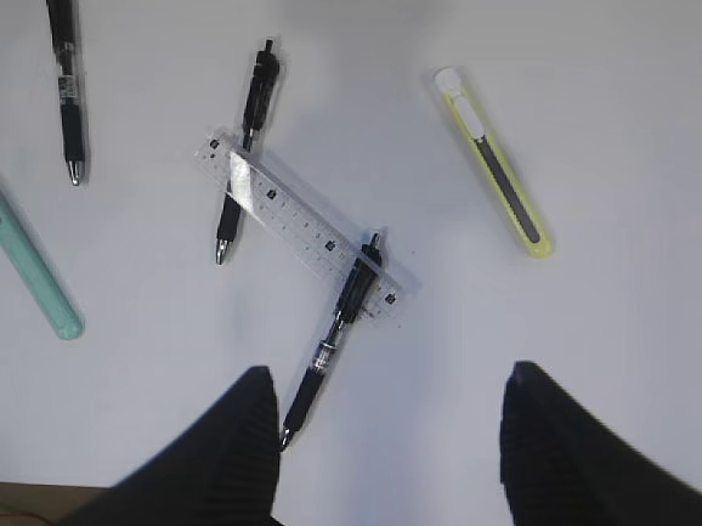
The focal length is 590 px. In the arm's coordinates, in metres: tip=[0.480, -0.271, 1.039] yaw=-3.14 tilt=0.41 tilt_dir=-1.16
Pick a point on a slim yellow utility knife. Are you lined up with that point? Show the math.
Slim yellow utility knife: at (459, 102)
Spot straight below the gripper: (445, 277)
Offset right in the image ≈ 0.007 m
Offset up in the image ≈ 0.106 m
Image right, in the arm's axes = (cos(yaw), sin(yaw)) = (cos(-3.14), sin(-3.14)) = (-1.000, -0.002)
Image up, in the arm's axes = (-sin(yaw), cos(yaw)) = (0.002, -1.000)
Move = offset right × image right + offset up × image up = 0.007 × (-1.000, -0.002) + 0.106 × (0.002, -1.000) = (-0.007, -0.106) m
New position = tip + move = (0.480, -0.271) + (-0.007, -0.106) = (0.473, -0.377) m
Length of the move = √((-0.007)² + (-0.106)²) = 0.106 m
Lined up (within 0.02 m)? 0.106 ≥ 0.02, so no
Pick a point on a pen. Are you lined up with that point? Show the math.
Pen: at (362, 276)
Spot straight below the gripper: (445, 277)
Offset right in the image ≈ -0.050 m
Offset up in the image ≈ 0.001 m
Image right, in the arm's axes = (cos(yaw), sin(yaw)) = (cos(-3.14), sin(-3.14)) = (-1.000, -0.002)
Image up, in the arm's axes = (-sin(yaw), cos(yaw)) = (0.002, -1.000)
Move = offset right × image right + offset up × image up = -0.050 × (-1.000, -0.002) + 0.001 × (0.002, -1.000) = (0.050, -0.001) m
New position = tip + move = (0.480, -0.271) + (0.050, -0.001) = (0.530, -0.272) m
Length of the move = √(0.050² + (-0.001)²) = 0.050 m
Lined up (within 0.02 m)? 0.050 ≥ 0.02, so no
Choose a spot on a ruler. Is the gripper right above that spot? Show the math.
Ruler: at (322, 248)
Spot straight below the gripper: (445, 277)
Offset right in the image ≈ -0.076 m
Offset up in the image ≈ 0.018 m
Image right, in the arm's axes = (cos(yaw), sin(yaw)) = (cos(-3.14), sin(-3.14)) = (-1.000, -0.002)
Image up, in the arm's axes = (-sin(yaw), cos(yaw)) = (0.002, -1.000)
Move = offset right × image right + offset up × image up = -0.076 × (-1.000, -0.002) + 0.018 × (0.002, -1.000) = (0.076, -0.018) m
New position = tip + move = (0.480, -0.271) + (0.076, -0.018) = (0.556, -0.289) m
Length of the move = √(0.076² + (-0.018)²) = 0.078 m
Lined up (within 0.02 m)? 0.078 ≥ 0.02, so no
